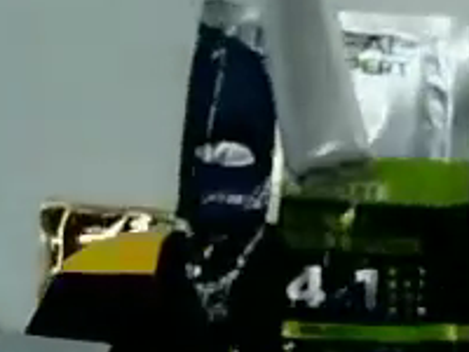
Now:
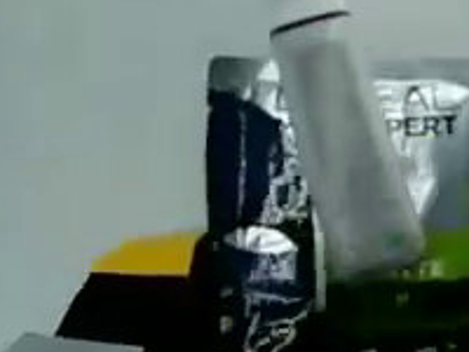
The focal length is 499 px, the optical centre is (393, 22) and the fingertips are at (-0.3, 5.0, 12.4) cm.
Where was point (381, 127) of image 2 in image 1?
[341, 55]
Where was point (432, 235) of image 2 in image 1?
[381, 159]
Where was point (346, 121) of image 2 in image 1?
[312, 46]
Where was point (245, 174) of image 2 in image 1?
[220, 95]
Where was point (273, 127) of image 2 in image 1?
[250, 59]
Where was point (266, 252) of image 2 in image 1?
[230, 165]
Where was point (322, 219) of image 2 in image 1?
[283, 135]
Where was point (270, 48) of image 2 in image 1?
out of view
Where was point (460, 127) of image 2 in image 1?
[411, 72]
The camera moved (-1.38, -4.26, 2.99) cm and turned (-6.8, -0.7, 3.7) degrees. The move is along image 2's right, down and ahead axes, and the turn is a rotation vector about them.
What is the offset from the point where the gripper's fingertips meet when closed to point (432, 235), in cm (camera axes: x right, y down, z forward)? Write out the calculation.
Same point in image 1: (381, 159)
Lens distortion: noticeable, but triangulation still works here
Without the rotation = (381, 159) rotated by (6.8, 0.7, -3.7) degrees = (394, 97)
Parallax in y = 97 - 235 = -138 px
Pixels from centre = 97 - 22 = 75 px
Depth = (focal length × move down - pixels from centre × move ahead) / parallax = (499 × (-4.26) - 75 × 2.99) / (-138) = (-2125.74 - 224.25) / (-138) = -2349.99 / (-138) = 17.0 cm
Right of the camera ≈ 1.4 cm
Down from the camera ≈ 7.8 cm
Offset = (right, down, depth) - fingertips = (1.4, 7.8, 17.0) - (-0.3, 5.0, 12.4) = (1.7, 2.8, 4.6) cm
If I closed now, would that point be between the fingertips? no
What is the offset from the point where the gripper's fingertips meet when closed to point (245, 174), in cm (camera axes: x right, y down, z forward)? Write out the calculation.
Same point in image 1: (220, 95)
Lens distortion: noticeable, but triangulation still works here
Without the rotation = (220, 95) rotated by (6.8, 0.7, -3.7) degrees = (232, 46)
Parallax in y = 46 - 174 = -128 px
Pixels from centre = 46 - 22 = 24 px
Depth = (focal length × move down - pixels from centre × move ahead) / parallax = (499 × (-4.26) - 24 × 2.99) / (-128) = (-2125.74 - 71.76) / (-128) = -2197.5 / (-128) = 17.2 cm
Right of the camera ≈ -5.5 cm
Down from the camera ≈ 5.6 cm
Offset = (right, down, depth) - fingertips = (-5.5, 5.6, 17.2) - (-0.3, 5.0, 12.4) = (-5.2, 0.6, 4.8) cm
If I closed now, would that point be between the fingertips? no
